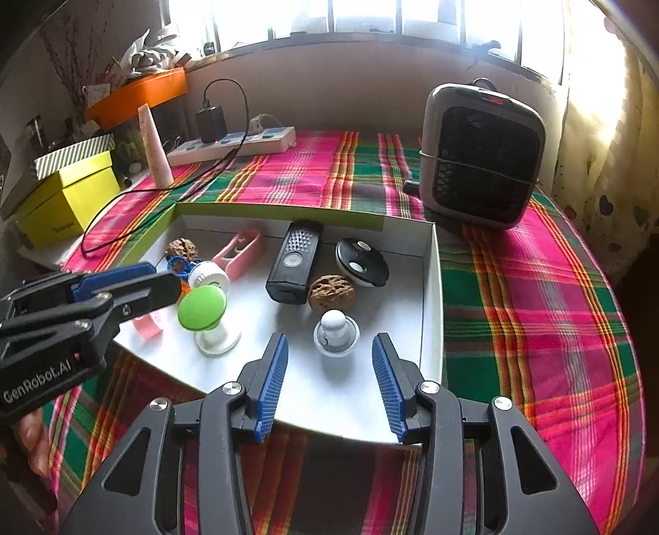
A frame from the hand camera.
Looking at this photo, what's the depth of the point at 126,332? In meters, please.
0.157 meters
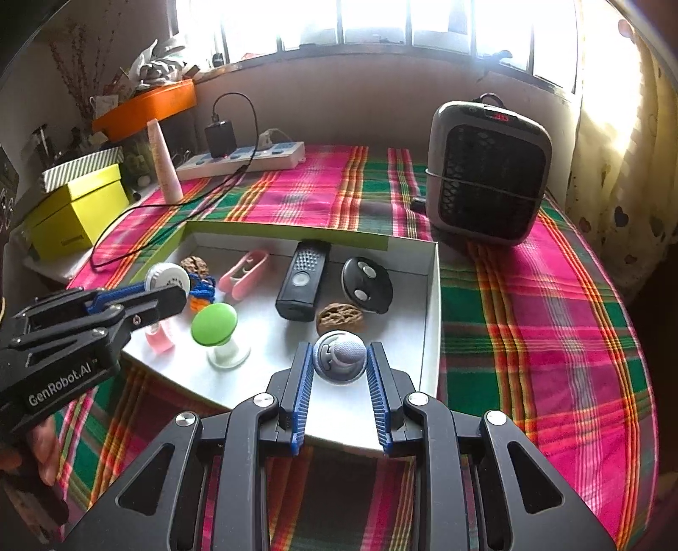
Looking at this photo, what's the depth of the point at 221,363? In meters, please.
0.161 meters
